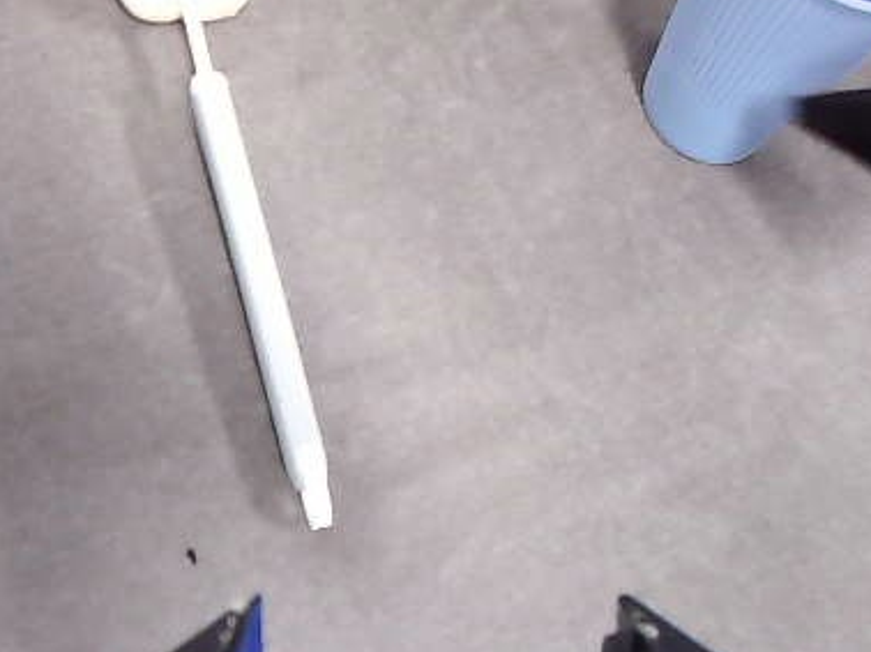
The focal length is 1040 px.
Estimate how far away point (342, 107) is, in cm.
41.0
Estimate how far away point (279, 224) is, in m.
0.385
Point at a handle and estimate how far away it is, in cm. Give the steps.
Location: (268, 316)
Edge pixels: (203, 69), (322, 522)
Size in pixels = sqrt((322 - 203)^2 + (522 - 69)^2) = 468 px
Actual size ≈ 16.6 cm
Depth = focal length * actual size / size in pixels = 1040 * 16.6 / 468 = 36.9 cm
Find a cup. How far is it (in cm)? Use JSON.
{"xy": [733, 74], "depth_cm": 39.2}
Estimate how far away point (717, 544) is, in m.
0.378
